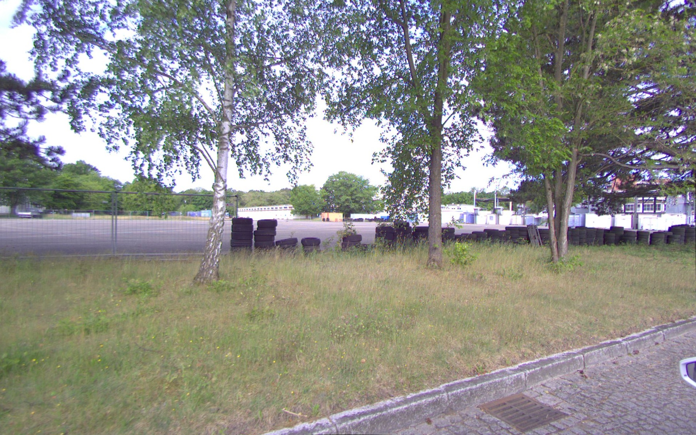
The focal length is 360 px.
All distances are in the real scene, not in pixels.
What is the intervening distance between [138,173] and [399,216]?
25.6ft

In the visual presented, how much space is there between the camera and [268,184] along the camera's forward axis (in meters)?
8.05

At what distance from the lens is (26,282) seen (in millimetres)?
5727

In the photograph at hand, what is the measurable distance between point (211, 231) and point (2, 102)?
5.64 m

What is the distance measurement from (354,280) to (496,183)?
604 centimetres

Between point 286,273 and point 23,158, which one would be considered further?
point 23,158

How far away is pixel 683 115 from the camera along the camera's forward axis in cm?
865

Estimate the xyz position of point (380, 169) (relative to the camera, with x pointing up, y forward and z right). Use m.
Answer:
(1.73, 12.59, 1.05)

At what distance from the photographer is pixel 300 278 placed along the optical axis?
6326mm

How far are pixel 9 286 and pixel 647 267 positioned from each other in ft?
40.0

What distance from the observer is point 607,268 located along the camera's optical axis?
28.4 feet

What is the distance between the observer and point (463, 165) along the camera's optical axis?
9.57 meters

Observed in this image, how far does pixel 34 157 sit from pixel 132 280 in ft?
13.6

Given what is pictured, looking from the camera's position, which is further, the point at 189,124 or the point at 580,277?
the point at 580,277

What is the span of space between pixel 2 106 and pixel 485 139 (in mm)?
10443

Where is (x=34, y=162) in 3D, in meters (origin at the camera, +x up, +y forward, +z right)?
(1.22, 7.81, -6.92)

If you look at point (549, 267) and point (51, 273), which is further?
point (549, 267)

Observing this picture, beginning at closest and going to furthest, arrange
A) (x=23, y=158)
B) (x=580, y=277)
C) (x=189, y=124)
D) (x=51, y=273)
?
(x=189, y=124) → (x=51, y=273) → (x=580, y=277) → (x=23, y=158)

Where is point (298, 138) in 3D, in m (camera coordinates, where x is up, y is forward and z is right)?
(1.91, 8.64, -1.27)

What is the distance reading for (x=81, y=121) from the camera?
712cm

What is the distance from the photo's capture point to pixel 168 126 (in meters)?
6.25

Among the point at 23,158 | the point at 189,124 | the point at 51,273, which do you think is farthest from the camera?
the point at 23,158

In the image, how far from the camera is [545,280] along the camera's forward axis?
7.02m
